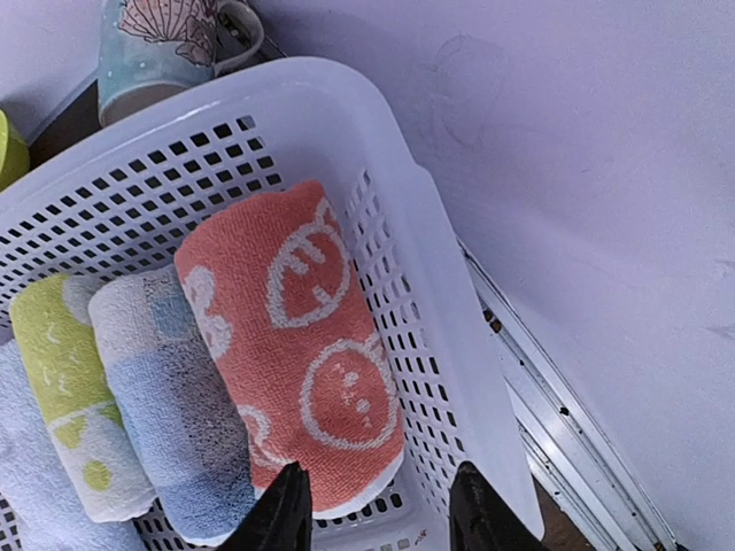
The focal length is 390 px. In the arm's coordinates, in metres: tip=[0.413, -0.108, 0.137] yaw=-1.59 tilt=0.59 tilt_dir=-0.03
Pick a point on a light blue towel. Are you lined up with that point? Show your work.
Light blue towel: pixel (187, 431)
Where the gripper would land: (378, 436)
Error right in the image ≈ -0.087 m
Error up in the image ≈ -0.006 m
Image right, in the arm's axes = (cos(yaw), sin(yaw)) = (cos(-1.59), sin(-1.59)) = (-0.019, -1.000)
Image up, in the arm's axes = (-sin(yaw), cos(yaw)) = (1.000, -0.019)
Move = error right * image right + error up * image up = -0.087 * (-0.019, -1.000) + (-0.006) * (1.000, -0.019) = (-0.004, 0.087) m
New position = tip + move = (0.413, -0.108) + (-0.004, 0.087) = (0.409, -0.021) m
Distance to move = sqrt((-0.004)^2 + 0.087^2) = 0.087 m
Lined up (within 0.02 m)? 0.087 >= 0.02, so no
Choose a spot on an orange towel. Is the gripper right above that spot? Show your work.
Orange towel: pixel (267, 272)
Where the gripper would land: (378, 436)
Error right in the image ≈ -0.041 m
Error up in the image ≈ 0.063 m
Image right, in the arm's axes = (cos(yaw), sin(yaw)) = (cos(-1.59), sin(-1.59)) = (-0.019, -1.000)
Image up, in the arm's axes = (-sin(yaw), cos(yaw)) = (1.000, -0.019)
Move = error right * image right + error up * image up = -0.041 * (-0.019, -1.000) + 0.063 * (1.000, -0.019) = (0.064, 0.040) m
New position = tip + move = (0.413, -0.108) + (0.064, 0.040) = (0.477, -0.068) m
Distance to move = sqrt(0.064^2 + 0.040^2) = 0.075 m
Lined up (within 0.02 m)? 0.075 >= 0.02, so no
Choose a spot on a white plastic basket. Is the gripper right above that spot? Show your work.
White plastic basket: pixel (108, 211)
Where the gripper would land: (378, 436)
Error right in the image ≈ -0.130 m
Error up in the image ≈ 0.097 m
Image right, in the arm's axes = (cos(yaw), sin(yaw)) = (cos(-1.59), sin(-1.59)) = (-0.019, -1.000)
Image up, in the arm's axes = (-sin(yaw), cos(yaw)) = (1.000, -0.019)
Move = error right * image right + error up * image up = -0.130 * (-0.019, -1.000) + 0.097 * (1.000, -0.019) = (0.099, 0.128) m
New position = tip + move = (0.413, -0.108) + (0.099, 0.128) = (0.512, 0.020) m
Distance to move = sqrt(0.099^2 + 0.128^2) = 0.162 m
Lined up (within 0.02 m)? 0.162 >= 0.02, so no
